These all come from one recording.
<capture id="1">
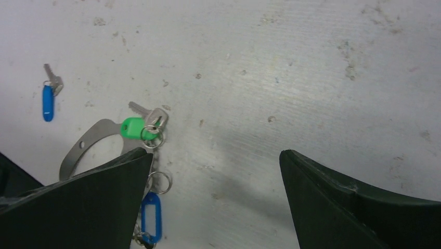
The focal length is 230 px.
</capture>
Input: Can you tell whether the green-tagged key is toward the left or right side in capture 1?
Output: Left.
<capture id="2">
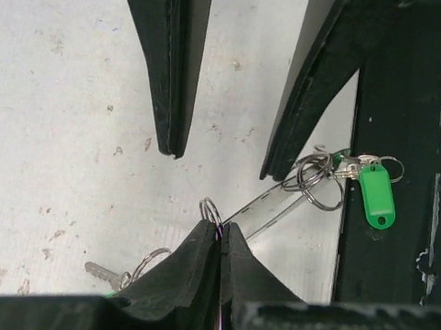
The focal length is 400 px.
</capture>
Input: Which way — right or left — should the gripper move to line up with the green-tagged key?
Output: Right.
